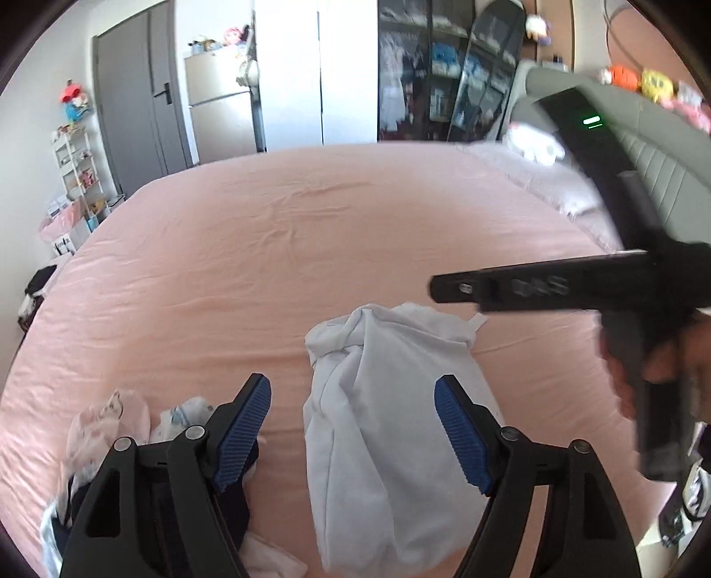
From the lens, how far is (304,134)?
5.016ft

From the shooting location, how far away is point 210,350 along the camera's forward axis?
293 mm

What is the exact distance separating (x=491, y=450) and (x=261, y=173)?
0.875 metres

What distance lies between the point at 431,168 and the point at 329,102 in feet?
3.679

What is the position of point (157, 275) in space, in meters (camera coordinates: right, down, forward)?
(-0.347, -0.051, 0.397)

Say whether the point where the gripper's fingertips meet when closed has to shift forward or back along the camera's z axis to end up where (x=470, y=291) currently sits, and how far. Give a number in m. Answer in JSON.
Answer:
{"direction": "back", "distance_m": 0.024}

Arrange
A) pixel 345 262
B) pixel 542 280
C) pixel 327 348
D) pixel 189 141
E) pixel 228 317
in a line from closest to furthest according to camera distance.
pixel 542 280 < pixel 327 348 < pixel 228 317 < pixel 345 262 < pixel 189 141

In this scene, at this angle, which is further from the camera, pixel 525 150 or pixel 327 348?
pixel 525 150

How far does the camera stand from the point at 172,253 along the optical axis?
1.465 ft

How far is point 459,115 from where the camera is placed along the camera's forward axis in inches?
62.78

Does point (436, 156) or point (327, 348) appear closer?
point (327, 348)

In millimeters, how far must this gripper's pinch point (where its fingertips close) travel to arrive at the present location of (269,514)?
159

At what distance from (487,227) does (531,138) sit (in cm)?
77.9

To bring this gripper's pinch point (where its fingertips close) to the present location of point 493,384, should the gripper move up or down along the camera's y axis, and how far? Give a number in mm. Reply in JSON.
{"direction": "down", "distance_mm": 52}

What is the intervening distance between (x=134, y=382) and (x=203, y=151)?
1.836 m

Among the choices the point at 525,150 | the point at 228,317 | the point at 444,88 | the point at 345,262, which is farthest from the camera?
the point at 444,88

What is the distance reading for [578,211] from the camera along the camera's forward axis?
0.574 meters

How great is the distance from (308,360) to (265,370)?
48 mm

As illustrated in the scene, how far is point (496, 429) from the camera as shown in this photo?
0.248 feet

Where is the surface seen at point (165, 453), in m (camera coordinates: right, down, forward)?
(-0.060, 0.048, 0.064)

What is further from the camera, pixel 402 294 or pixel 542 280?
pixel 402 294

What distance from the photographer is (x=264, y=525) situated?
0.531ft

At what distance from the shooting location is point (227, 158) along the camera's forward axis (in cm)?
155.2

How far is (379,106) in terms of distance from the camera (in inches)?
58.67

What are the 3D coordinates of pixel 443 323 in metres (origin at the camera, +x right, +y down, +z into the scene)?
(0.093, 0.020, 0.270)

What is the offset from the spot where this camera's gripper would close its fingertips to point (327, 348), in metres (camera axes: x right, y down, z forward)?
(-0.023, 0.007, 0.126)

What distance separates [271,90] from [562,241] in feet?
5.612
